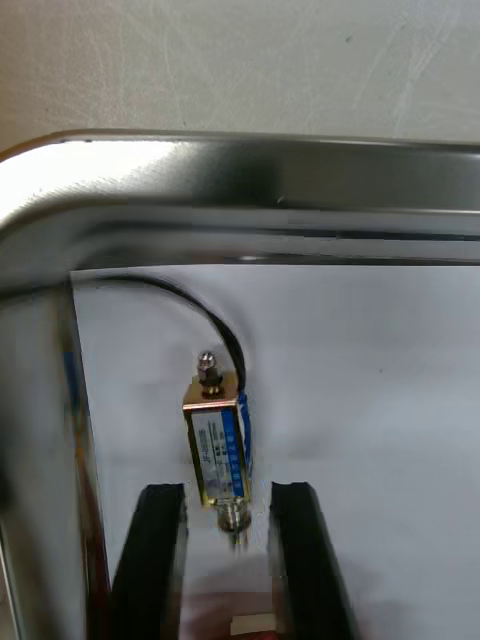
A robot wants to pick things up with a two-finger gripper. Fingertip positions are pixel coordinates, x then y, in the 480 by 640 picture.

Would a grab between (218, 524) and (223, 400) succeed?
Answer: No

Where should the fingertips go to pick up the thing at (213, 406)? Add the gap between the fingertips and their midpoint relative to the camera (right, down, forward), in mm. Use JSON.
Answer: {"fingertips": [[151, 452], [283, 447]], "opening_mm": 37, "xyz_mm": [-3, 39, 110]}

